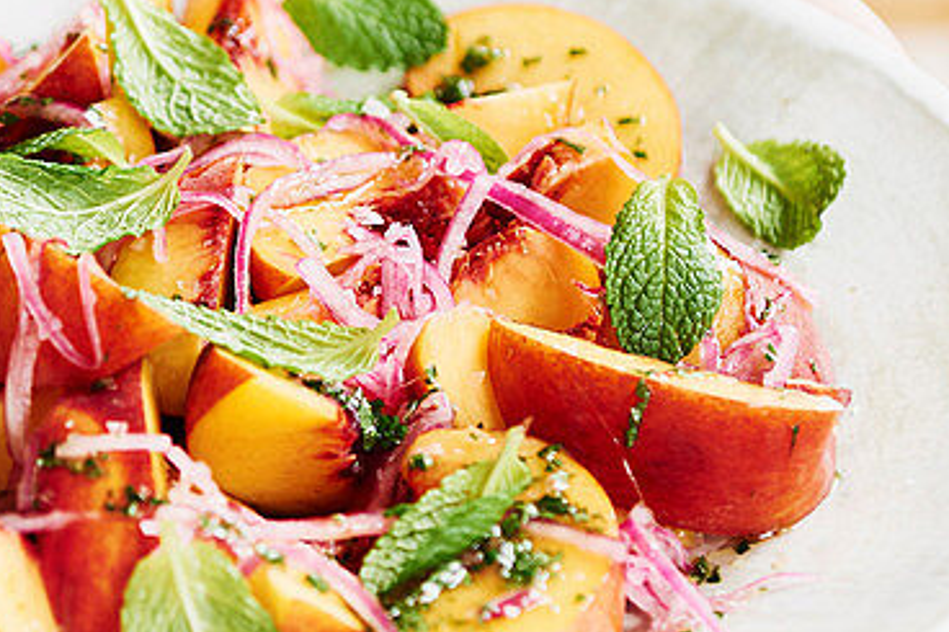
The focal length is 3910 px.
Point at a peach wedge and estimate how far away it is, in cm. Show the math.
Position in the image: (671, 429)
Opposite edges: (491, 367), (826, 486)
Span in the image = sqrt((826 - 491)^2 + (486 - 367)^2) = 356 px
True span: about 6.3 cm
Depth = focal length * true span / span in the image = 3910 * 6.3 / 356 = 69.2 cm
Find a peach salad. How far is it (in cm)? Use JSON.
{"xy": [186, 354], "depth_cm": 70.1}
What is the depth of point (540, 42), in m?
0.767
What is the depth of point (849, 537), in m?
0.685
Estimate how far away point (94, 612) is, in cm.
65.7
